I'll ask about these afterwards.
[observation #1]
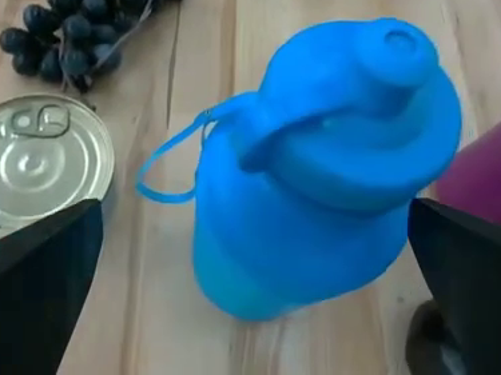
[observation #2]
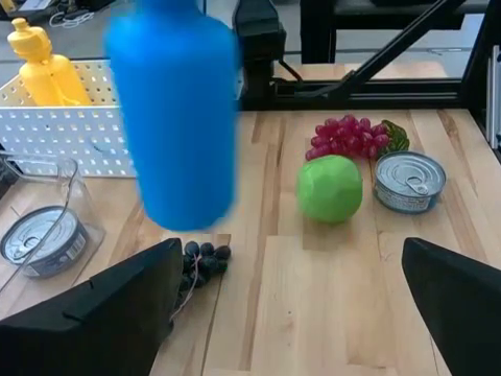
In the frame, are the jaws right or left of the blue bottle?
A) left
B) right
B) right

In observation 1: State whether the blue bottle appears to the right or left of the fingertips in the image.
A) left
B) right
B) right

